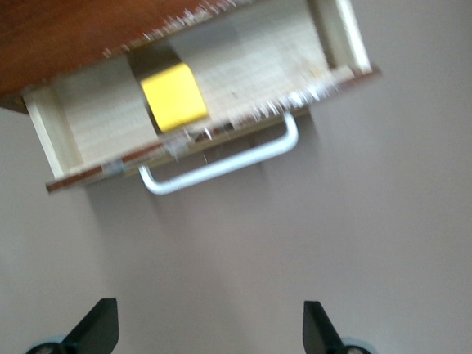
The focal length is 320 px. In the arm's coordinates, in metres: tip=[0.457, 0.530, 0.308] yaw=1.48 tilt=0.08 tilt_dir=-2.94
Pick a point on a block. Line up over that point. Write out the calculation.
Block: pixel (173, 96)
Spot straight below the gripper: (230, 224)
Error right in the picture ≈ -0.048 m
Error up in the picture ≈ 0.147 m
Picture right, in the arm's axes = (cos(yaw), sin(yaw)) = (cos(1.48), sin(1.48)) = (0.091, 0.996)
Picture up, in the arm's axes = (-sin(yaw), cos(yaw)) = (-0.996, 0.091)
Move = error right × picture right + error up × picture up = -0.048 × (0.091, 0.996) + 0.147 × (-0.996, 0.091) = (-0.151, -0.034) m
New position = tip + move = (0.457, 0.530) + (-0.151, -0.034) = (0.306, 0.496) m
Distance to move = √((-0.151)² + (-0.034)²) = 0.155 m
Lined up already (within 0.02 m)? 0.155 ≥ 0.02, so no
